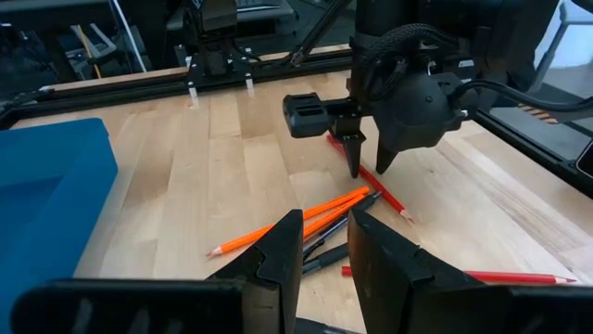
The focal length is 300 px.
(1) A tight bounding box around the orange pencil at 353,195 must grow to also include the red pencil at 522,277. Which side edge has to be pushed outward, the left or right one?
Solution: right
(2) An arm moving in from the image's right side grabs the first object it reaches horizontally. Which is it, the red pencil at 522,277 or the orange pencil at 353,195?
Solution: the red pencil
